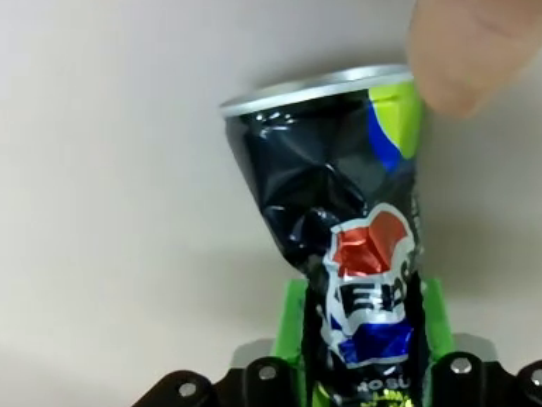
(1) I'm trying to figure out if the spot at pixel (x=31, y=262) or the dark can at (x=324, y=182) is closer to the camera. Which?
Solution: dark can at (x=324, y=182)
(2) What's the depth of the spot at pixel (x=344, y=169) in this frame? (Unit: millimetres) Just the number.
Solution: 109
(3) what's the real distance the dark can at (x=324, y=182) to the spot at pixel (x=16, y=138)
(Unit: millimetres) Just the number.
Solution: 124
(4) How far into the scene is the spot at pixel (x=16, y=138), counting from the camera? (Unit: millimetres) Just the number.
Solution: 173
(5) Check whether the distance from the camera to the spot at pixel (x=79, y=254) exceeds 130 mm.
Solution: yes
